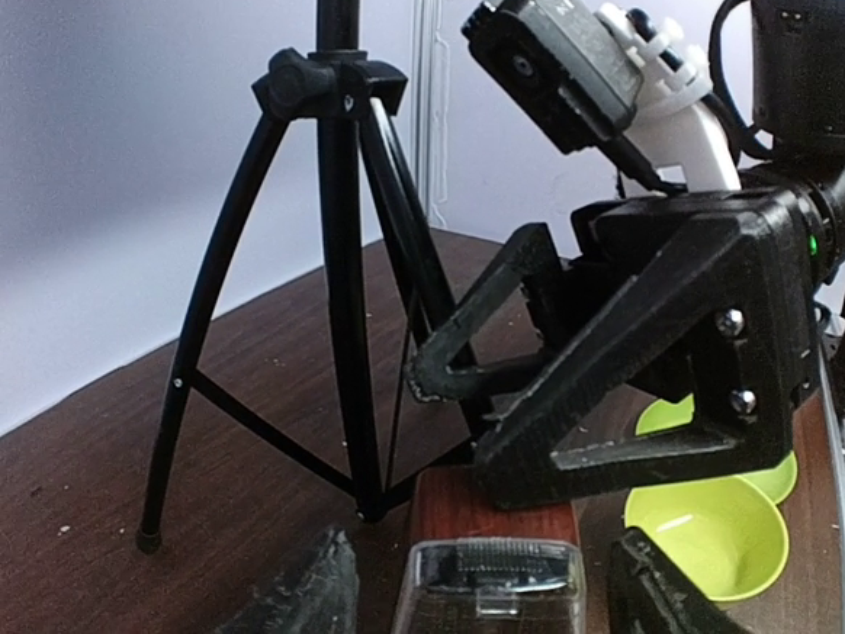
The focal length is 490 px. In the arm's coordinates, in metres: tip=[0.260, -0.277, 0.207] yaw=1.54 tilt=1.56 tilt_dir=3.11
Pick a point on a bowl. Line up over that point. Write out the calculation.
Bowl: pixel (717, 525)
Spot straight below the gripper: (482, 554)
Gap right in the image ≈ 0.173 m
Gap up in the image ≈ 0.140 m
Image right, in the arm's axes = (cos(yaw), sin(yaw)) = (cos(1.54), sin(1.54)) = (0.031, 1.000)
Image up, in the arm's axes = (-sin(yaw), cos(yaw)) = (-1.000, 0.031)
Move = gap right × image right + gap up × image up = 0.173 × (0.031, 1.000) + 0.140 × (-1.000, 0.031) = (-0.135, 0.177) m
New position = tip + move = (0.260, -0.277) + (-0.135, 0.177) = (0.125, -0.100) m
Length of the move = √((-0.135)² + 0.177²) = 0.223 m
Lined up to begin with (within 0.02 m)? 0.223 ≥ 0.02, so no
